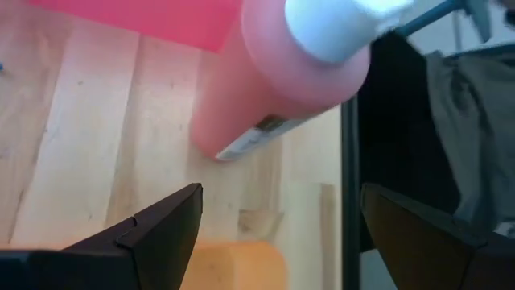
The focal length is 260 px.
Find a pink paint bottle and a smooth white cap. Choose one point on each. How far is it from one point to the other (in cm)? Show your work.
Pink paint bottle: pixel (292, 68), depth ≈ 7.9 cm
Smooth white cap: pixel (333, 25), depth ≈ 6.6 cm
Offset across the image ≈ 1.1 cm
Depth offset = 7.9 - 6.6 = 1.3 cm
Total distance = √(offset across the image² + depth offset²) = √(1.1² + 1.3²) = 1.7 cm
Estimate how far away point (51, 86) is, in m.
0.169
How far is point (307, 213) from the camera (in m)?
0.224
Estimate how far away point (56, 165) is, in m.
0.163
